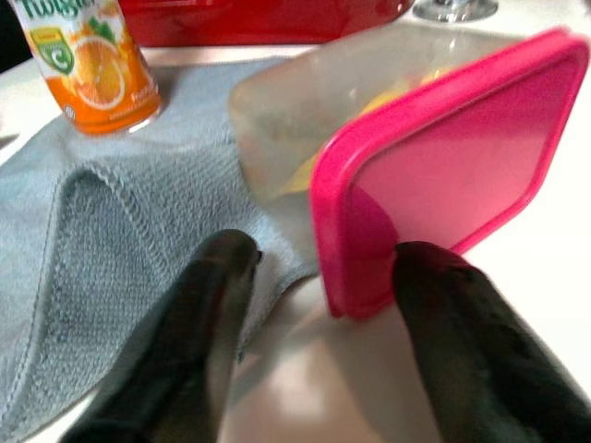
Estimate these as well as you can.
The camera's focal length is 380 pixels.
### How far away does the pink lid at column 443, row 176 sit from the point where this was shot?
It's 10 centimeters away.

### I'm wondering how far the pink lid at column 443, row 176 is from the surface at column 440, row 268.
About 3 centimeters.

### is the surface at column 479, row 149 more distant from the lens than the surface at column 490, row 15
No.

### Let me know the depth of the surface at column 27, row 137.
Around 24 centimeters.

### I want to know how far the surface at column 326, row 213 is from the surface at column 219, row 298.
Looks like 3 centimeters.

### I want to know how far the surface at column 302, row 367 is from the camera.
Roughly 10 centimeters.

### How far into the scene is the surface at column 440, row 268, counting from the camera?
That's 8 centimeters.

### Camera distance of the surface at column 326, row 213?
9 centimeters or so.

